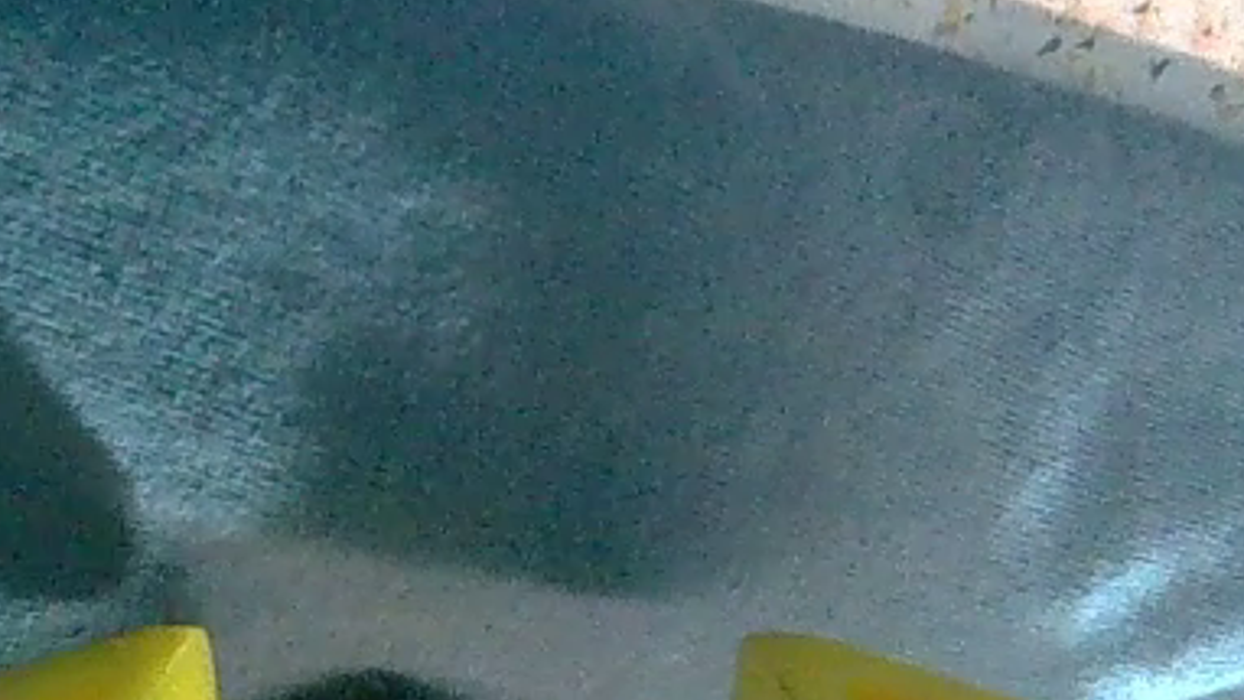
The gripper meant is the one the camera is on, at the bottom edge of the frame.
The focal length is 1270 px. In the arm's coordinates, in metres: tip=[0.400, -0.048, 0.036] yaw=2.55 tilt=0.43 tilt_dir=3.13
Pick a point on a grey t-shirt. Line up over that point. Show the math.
Grey t-shirt: at (555, 369)
Where the gripper would land: (410, 599)
Error right in the picture: about 0.013 m
Error up in the picture: about 0.020 m
Picture right, in the arm's axes = (cos(yaw), sin(yaw)) = (cos(2.55), sin(2.55)) = (-0.830, 0.558)
Picture up, in the arm's axes = (-sin(yaw), cos(yaw)) = (-0.558, -0.830)
Move = error right * picture right + error up * picture up = 0.013 * (-0.830, 0.558) + 0.020 * (-0.558, -0.830) = (-0.022, -0.009) m
Target = tip + move = (0.400, -0.048) + (-0.022, -0.009) = (0.378, -0.057) m
Length of the move = sqrt((-0.022)^2 + (-0.009)^2) = 0.024 m
Lined up already (within 0.02 m)? 0.024 >= 0.02, so no
